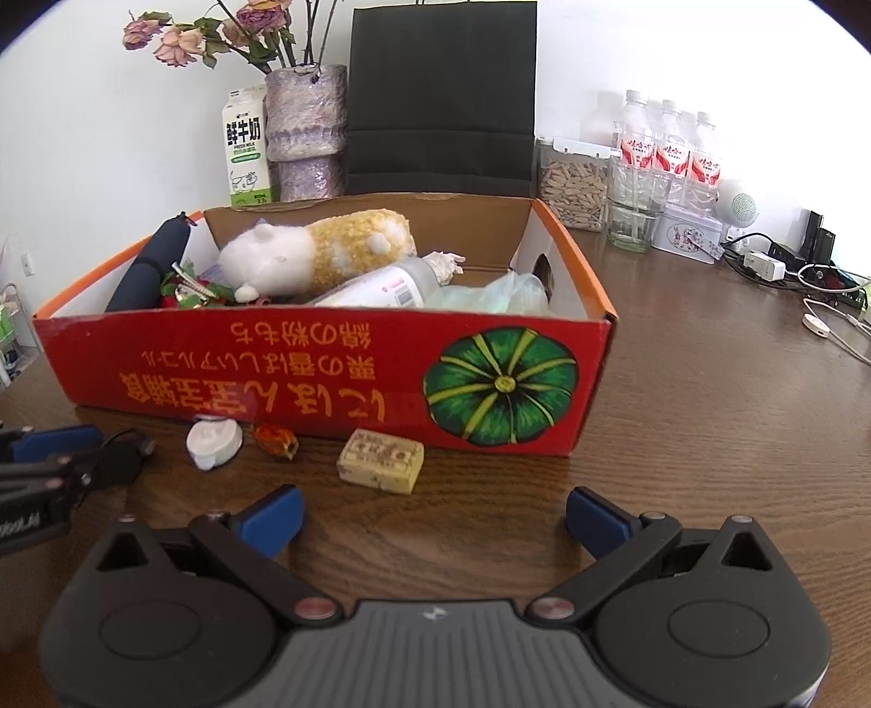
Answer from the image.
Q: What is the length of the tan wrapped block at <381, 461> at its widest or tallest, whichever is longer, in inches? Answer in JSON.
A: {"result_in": 1.3}
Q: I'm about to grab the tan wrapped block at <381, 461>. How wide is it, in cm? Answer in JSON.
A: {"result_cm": 2.4}
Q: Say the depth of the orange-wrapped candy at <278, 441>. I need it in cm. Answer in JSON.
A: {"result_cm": 16.8}
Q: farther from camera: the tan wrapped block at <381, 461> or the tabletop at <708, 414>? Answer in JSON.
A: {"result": "tabletop"}
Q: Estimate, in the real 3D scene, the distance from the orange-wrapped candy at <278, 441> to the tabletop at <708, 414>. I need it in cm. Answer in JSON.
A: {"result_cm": 23.7}
